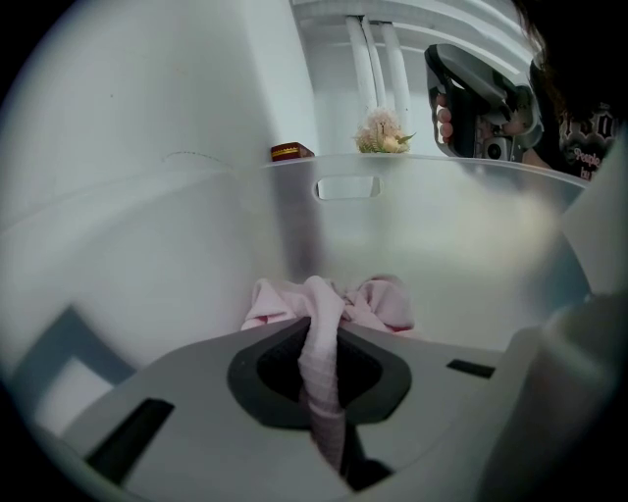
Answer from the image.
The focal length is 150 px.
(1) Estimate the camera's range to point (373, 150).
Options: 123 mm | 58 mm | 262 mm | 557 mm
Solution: 262 mm
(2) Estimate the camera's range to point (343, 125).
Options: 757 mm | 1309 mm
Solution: 757 mm
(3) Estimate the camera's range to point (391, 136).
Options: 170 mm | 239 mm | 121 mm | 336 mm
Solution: 239 mm
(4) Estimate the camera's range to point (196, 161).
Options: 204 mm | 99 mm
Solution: 99 mm
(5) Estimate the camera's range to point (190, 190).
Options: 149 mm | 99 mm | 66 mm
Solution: 99 mm
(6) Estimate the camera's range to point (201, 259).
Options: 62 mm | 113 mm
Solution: 113 mm
